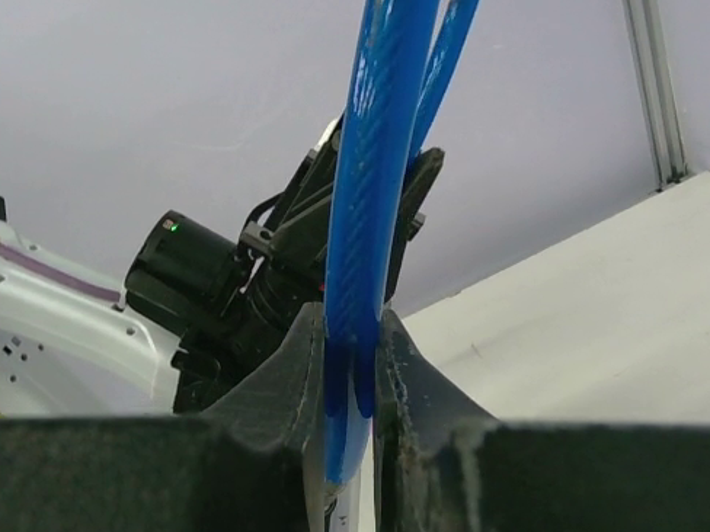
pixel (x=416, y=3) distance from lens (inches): 3.4
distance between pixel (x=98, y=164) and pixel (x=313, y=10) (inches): 12.9
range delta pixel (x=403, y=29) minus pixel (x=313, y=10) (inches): -23.0
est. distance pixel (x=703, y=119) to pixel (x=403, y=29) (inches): 32.1
